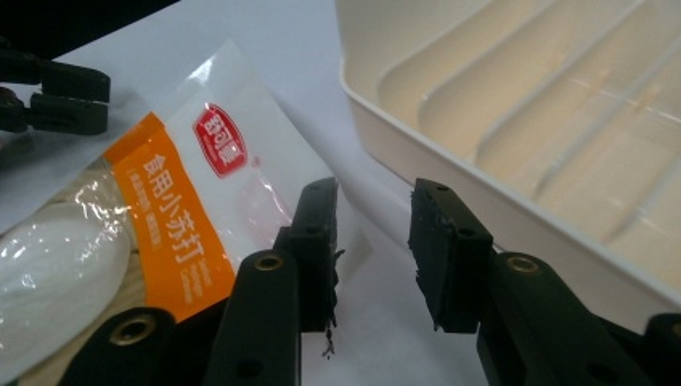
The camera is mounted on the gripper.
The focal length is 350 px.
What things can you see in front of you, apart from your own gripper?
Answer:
A white and orange packet, a cream ribbed tray, and a white surface.
depth from camera for the pouch at <172, 197>
I need it in inches.
Answer:
About 7 inches.
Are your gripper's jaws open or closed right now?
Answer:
They are open, with a gap between the two fingertips.
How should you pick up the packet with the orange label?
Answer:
Grip it gently by an edge so that you don't tear or squash the packaging.
